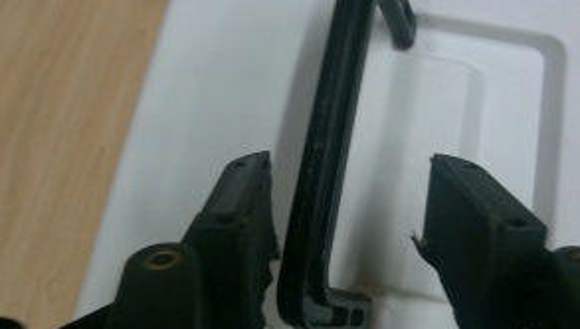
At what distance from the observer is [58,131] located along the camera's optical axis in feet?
1.091

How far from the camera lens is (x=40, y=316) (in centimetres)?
29.8

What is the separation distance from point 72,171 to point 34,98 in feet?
0.238

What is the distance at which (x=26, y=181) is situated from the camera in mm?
326

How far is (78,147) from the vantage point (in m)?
0.327

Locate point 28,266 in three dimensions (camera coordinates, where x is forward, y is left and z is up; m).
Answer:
(0.308, 0.183, -0.072)

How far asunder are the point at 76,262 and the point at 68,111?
11.5cm

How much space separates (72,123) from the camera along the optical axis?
0.333m

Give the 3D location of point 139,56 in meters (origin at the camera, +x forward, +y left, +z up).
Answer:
(0.340, 0.116, 0.083)

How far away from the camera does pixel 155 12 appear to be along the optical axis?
0.348 m

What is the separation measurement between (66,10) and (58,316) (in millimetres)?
240

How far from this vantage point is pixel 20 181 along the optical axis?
326mm

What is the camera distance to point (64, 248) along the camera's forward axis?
12.12 inches

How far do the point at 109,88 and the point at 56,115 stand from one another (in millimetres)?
46

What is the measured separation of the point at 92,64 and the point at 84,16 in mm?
45

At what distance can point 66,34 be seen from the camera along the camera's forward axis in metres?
0.356

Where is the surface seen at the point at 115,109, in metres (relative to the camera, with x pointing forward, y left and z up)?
(0.330, 0.130, 0.041)
